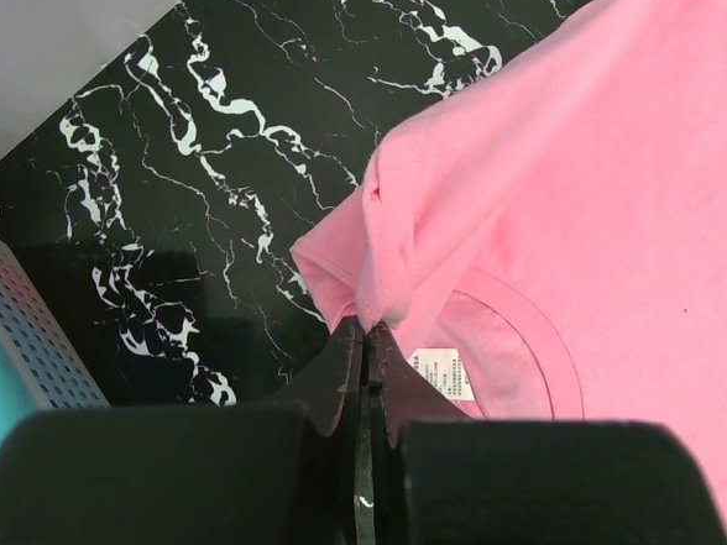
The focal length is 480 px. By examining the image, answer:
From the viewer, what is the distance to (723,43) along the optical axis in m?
0.29

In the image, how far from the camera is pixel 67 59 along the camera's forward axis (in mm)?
355

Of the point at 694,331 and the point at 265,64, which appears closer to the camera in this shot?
the point at 694,331

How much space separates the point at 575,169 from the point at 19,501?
0.32m

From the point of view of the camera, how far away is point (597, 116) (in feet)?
0.98

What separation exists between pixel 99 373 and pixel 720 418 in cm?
39.6

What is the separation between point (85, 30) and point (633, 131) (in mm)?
381

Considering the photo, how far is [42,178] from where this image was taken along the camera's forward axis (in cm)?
37.4

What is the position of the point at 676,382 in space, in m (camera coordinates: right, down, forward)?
(0.182, 0.064, 0.272)

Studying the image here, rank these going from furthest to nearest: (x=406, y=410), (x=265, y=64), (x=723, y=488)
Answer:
(x=265, y=64), (x=723, y=488), (x=406, y=410)

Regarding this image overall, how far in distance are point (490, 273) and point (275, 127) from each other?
0.18 metres

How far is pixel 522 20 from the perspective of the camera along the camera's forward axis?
1.062 feet

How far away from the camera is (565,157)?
0.30 metres

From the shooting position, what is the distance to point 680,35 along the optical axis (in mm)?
298

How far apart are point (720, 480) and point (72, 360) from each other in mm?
403

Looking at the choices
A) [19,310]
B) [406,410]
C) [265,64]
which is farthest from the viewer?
[265,64]

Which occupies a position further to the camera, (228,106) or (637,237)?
(228,106)

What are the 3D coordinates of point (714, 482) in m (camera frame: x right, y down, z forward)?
(0.196, 0.117, 0.262)

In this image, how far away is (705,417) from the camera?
267mm

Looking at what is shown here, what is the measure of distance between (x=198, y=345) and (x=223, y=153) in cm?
13.7

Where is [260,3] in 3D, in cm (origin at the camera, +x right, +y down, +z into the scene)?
(-7.8, -20.3, 36.3)

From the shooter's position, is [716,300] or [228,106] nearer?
[716,300]

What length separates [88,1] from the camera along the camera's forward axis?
332 millimetres
